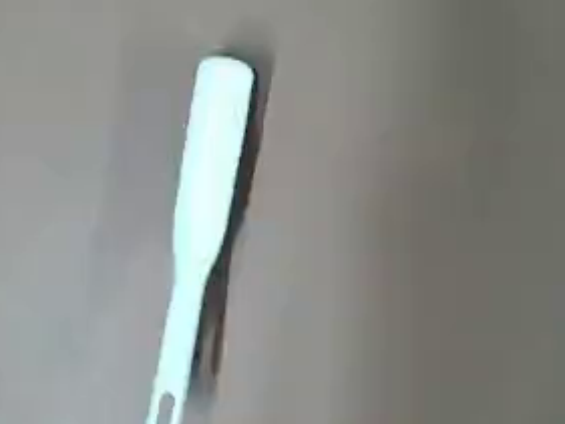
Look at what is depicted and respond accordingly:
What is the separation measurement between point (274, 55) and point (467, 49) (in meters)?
0.142

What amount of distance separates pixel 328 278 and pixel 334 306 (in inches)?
0.88

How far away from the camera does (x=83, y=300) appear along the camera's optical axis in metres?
0.592

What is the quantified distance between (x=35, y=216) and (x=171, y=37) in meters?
0.168

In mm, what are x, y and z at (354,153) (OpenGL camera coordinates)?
(54, 42, -591)

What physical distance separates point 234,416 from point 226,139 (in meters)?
0.218

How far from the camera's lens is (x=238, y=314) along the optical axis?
59.5cm

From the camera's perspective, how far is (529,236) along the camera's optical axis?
1.956ft

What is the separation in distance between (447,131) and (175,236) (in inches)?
8.51

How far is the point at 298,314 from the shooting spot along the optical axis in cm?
59.5

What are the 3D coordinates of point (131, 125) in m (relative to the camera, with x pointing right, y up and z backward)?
(-0.112, 0.063, -0.587)

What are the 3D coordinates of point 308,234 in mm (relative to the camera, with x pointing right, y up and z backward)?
(20, -18, -593)

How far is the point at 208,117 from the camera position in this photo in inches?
20.84

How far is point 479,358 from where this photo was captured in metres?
0.598

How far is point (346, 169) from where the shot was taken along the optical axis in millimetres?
592

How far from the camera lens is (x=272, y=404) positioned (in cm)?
59.7

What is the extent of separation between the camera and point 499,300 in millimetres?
597

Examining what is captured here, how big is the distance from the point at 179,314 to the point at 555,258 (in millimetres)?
288
